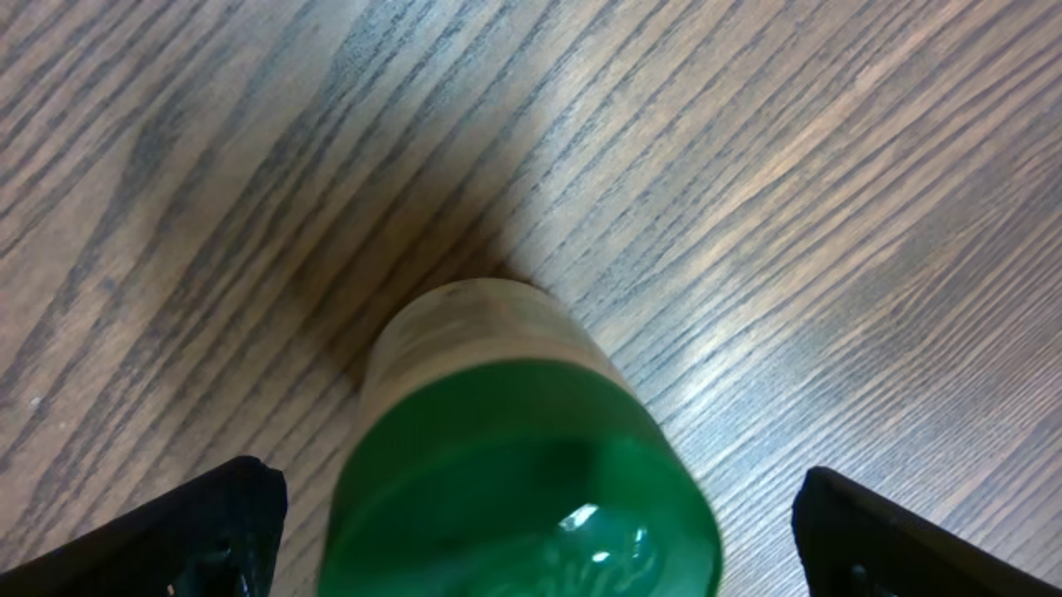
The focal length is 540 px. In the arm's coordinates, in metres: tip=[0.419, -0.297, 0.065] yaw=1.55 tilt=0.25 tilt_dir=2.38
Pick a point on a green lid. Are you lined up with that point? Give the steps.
Green lid: pixel (528, 483)
Spot straight below the gripper: (527, 490)
Gap right in the image ≈ -0.002 m
Gap up in the image ≈ 0.013 m
Image right, in the arm's axes = (cos(yaw), sin(yaw)) = (cos(1.55), sin(1.55)) = (0.021, 1.000)
Image up, in the arm's axes = (-sin(yaw), cos(yaw)) = (-1.000, 0.021)
Move = gap right × image right + gap up × image up = -0.002 × (0.021, 1.000) + 0.013 × (-1.000, 0.021) = (-0.013, -0.002) m
Target = tip + move = (0.419, -0.297) + (-0.013, -0.002) = (0.406, -0.299) m
Distance to move = √((-0.013)² + (-0.002)²) = 0.013 m
Lined up (within 0.02 m)? 0.013 < 0.02, so yes
